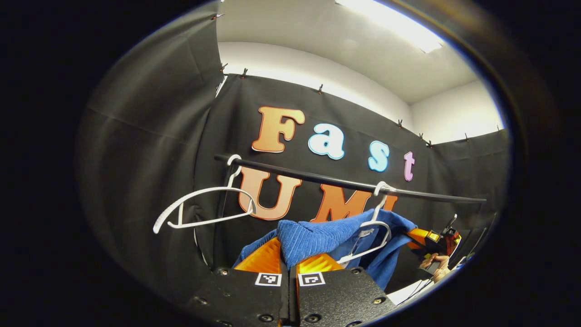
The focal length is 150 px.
**Say how far the point at column 363, row 93 is from the black rail at column 317, row 177. Use inches. Round it. Number only.**
50

**Is the black rail at column 317, row 177 less than 5 in away from where the picture was taken?**
No

**Please report how much more distance separates the camera from the point at column 363, row 93 than from the point at column 179, row 138. Use inches. Round it. Number only.**
19

